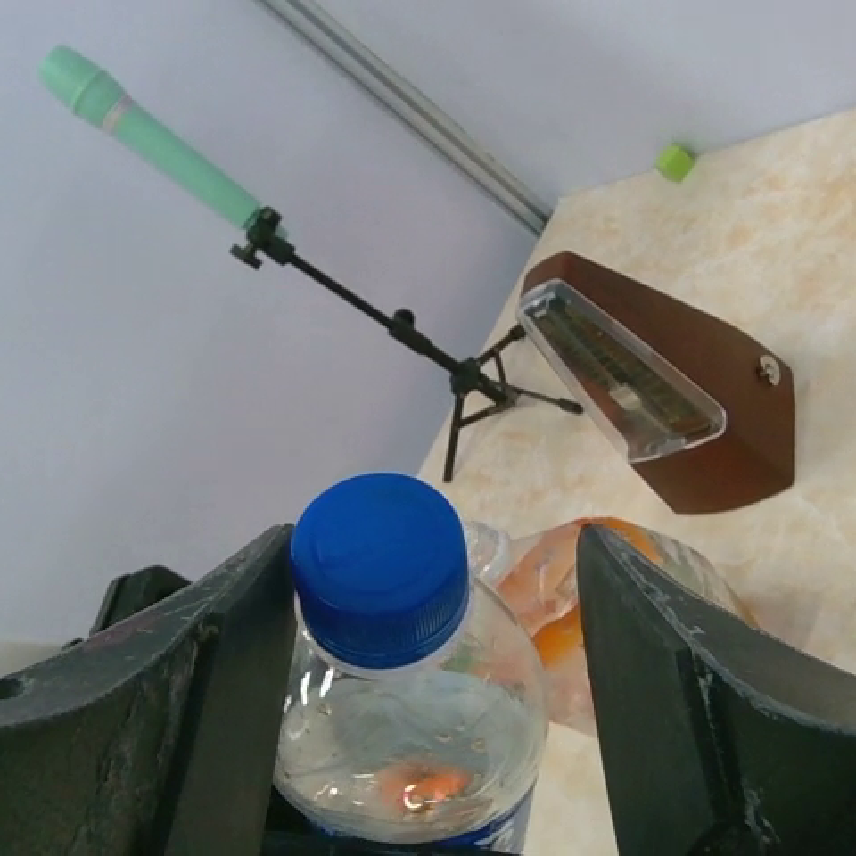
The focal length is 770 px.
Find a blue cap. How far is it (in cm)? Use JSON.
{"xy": [378, 535], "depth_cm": 12.7}
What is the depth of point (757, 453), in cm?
47.6
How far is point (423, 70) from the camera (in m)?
0.853
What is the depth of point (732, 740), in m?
0.069
